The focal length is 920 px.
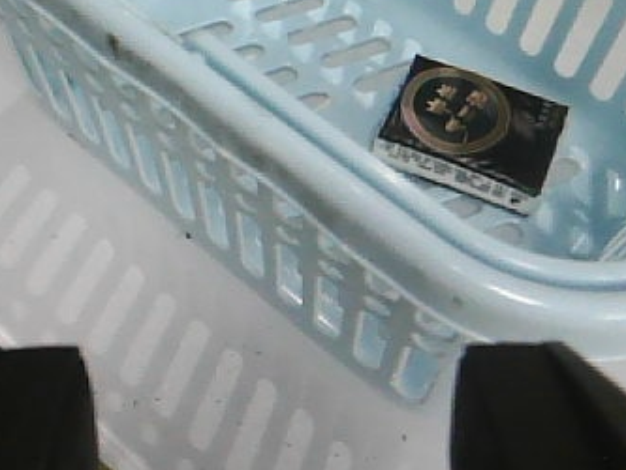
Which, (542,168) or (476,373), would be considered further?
(542,168)

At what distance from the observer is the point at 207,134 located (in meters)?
0.237

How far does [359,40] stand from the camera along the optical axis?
1.526 feet

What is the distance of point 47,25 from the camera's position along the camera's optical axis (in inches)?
12.61

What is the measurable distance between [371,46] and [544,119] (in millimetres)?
98

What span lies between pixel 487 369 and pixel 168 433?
11.25 inches

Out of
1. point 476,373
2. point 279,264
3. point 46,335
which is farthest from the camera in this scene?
point 46,335

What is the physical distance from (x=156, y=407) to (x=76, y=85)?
0.133m

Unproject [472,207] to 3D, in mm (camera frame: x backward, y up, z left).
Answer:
(-424, 13, -72)

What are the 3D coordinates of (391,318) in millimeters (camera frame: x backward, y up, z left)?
(-301, -26, -25)

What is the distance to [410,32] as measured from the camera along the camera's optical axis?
468 mm

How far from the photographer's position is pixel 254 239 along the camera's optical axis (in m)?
0.351

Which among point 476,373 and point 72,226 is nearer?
point 476,373

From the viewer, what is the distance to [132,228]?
41.4cm

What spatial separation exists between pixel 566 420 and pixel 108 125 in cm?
30.0

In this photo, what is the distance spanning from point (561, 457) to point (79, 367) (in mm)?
52

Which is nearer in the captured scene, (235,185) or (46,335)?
(235,185)

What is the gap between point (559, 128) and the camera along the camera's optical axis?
16.34 inches

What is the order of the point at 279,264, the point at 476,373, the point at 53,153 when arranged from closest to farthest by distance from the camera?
1. the point at 476,373
2. the point at 279,264
3. the point at 53,153

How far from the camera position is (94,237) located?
0.410 metres

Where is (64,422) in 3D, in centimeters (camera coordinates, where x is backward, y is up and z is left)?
(-9.7, -1.9, 2.6)

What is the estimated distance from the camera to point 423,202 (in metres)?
0.217

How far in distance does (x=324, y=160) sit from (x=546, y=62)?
0.249m
